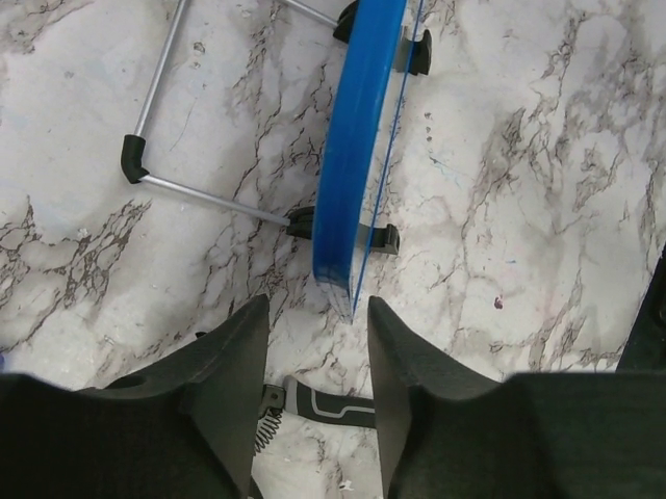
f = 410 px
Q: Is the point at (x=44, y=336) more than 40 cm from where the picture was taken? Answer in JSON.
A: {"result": false}
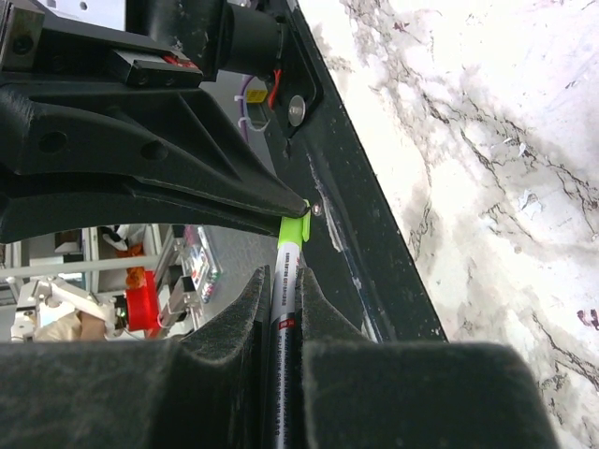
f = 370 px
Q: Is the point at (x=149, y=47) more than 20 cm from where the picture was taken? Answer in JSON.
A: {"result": false}
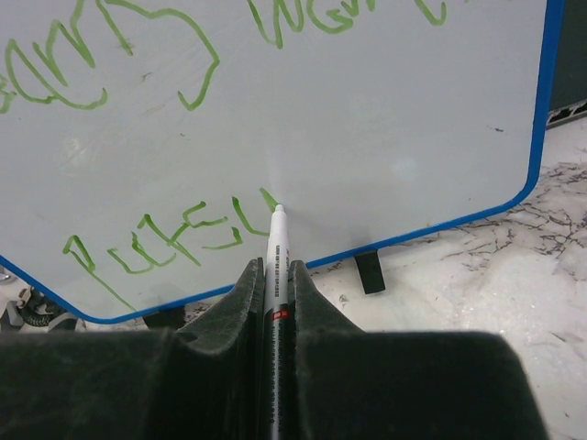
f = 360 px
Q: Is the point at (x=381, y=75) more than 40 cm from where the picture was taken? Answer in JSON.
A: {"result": false}
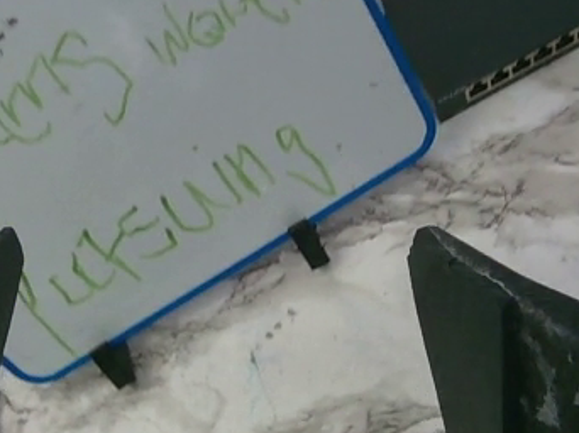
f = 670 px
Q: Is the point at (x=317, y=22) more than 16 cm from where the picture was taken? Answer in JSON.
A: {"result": true}
